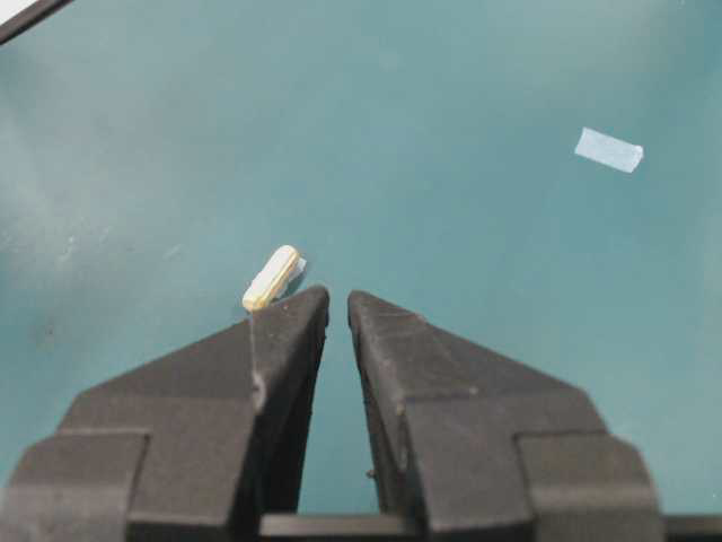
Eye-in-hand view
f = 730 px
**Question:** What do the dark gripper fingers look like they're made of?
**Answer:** Dark plastic, it seems

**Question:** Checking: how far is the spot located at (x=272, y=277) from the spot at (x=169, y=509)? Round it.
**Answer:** 15 cm

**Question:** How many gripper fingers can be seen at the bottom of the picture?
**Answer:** There are two gripper fingers.

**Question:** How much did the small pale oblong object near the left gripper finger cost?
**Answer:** I can't tell its price from the photo.

